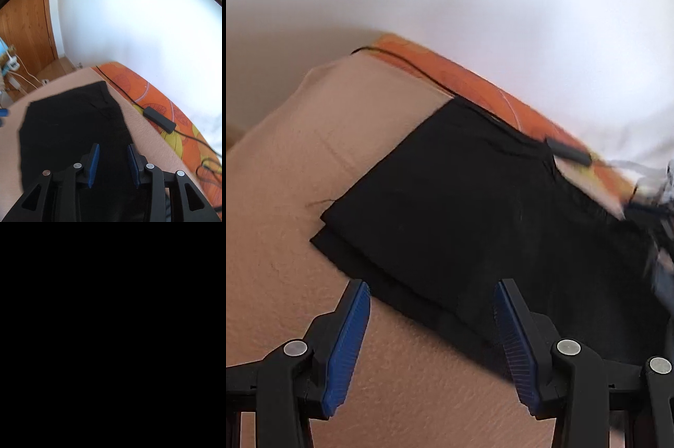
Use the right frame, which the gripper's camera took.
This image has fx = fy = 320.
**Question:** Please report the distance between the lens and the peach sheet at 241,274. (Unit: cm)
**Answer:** 13.2 centimetres

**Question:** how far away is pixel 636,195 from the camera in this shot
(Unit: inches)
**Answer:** 16.6 inches

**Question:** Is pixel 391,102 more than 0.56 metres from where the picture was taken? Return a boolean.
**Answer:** false

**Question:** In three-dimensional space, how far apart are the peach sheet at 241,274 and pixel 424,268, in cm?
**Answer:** 9.8 centimetres

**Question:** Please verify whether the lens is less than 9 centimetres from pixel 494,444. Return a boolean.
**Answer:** false

